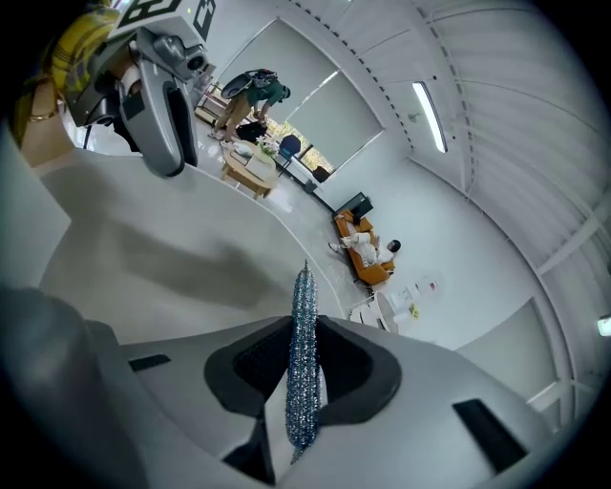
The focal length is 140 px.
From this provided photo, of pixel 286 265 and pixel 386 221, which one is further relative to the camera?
pixel 386 221

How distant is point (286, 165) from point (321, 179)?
0.95m

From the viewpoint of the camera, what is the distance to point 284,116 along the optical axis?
239.1cm

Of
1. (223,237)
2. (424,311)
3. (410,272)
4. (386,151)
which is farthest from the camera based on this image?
(386,151)

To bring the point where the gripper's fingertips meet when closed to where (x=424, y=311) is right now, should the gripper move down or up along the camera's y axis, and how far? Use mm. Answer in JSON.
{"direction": "down", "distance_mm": 1000}

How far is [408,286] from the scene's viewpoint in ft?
6.16

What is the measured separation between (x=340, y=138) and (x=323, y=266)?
9.385ft

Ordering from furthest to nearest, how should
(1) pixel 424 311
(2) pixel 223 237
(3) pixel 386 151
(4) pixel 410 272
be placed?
(3) pixel 386 151 → (4) pixel 410 272 → (1) pixel 424 311 → (2) pixel 223 237

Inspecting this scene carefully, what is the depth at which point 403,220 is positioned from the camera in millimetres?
2615

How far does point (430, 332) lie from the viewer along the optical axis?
5.111 feet

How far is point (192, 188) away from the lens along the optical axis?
0.396 ft

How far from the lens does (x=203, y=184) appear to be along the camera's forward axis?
0.12 meters

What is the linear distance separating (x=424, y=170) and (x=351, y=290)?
125.65 inches

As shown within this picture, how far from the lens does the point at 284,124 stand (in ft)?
8.28

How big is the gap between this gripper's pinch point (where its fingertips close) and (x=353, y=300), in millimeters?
2126

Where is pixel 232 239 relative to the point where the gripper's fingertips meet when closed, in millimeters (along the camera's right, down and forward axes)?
(-83, -59, 56)

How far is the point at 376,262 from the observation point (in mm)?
2394

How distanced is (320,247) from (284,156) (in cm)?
202.7

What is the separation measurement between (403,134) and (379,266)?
3208 mm

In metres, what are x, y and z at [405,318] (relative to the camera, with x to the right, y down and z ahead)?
(1.162, 0.880, 1.402)

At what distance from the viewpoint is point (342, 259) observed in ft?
8.33

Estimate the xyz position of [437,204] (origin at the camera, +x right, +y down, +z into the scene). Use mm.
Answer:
(2520, -761, 2166)

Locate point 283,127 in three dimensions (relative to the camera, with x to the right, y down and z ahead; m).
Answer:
(-0.514, -2.500, 2.567)

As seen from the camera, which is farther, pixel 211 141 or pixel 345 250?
pixel 345 250

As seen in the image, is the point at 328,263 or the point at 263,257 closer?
the point at 263,257

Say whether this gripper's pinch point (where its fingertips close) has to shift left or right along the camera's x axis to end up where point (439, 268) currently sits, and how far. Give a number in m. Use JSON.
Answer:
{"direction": "right", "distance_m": 2.151}

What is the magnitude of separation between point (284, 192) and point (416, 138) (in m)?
3.14
